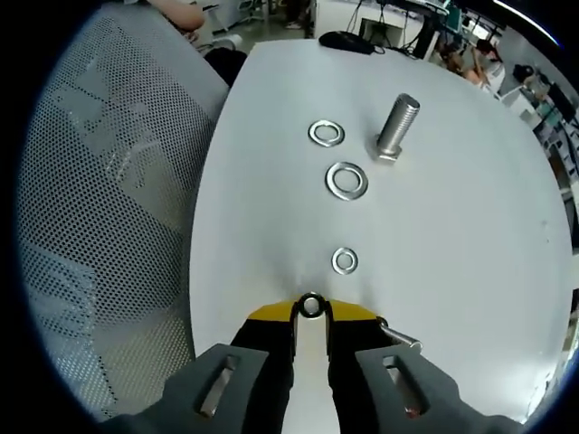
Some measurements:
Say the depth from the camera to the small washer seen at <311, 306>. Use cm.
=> That's 12.4 centimetres.
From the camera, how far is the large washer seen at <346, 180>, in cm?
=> The large washer seen at <346, 180> sits about 15.6 centimetres away.
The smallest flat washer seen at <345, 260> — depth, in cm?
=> 13.5 centimetres.
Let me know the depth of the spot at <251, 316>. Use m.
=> Around 0.082 metres.
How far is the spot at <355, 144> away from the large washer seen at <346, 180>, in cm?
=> Just about 4.4 centimetres.
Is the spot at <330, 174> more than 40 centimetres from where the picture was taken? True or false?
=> False
